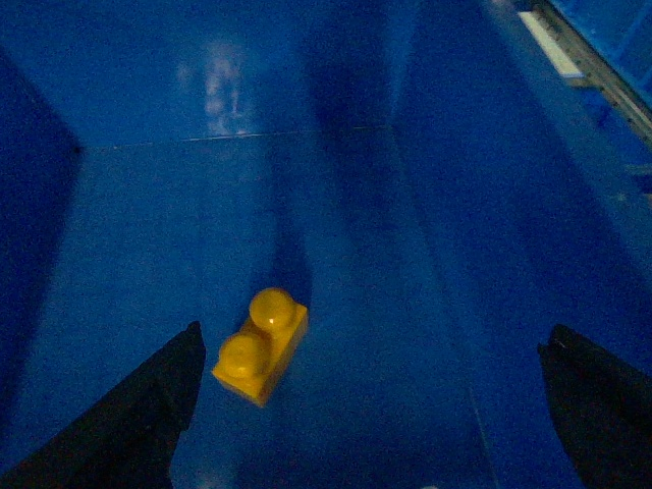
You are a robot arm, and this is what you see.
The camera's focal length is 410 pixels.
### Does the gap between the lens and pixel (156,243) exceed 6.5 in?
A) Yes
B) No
A)

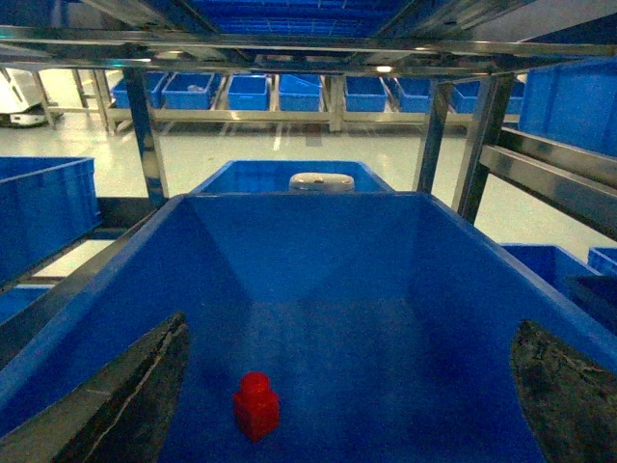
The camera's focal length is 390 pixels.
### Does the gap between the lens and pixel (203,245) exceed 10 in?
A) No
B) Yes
B)

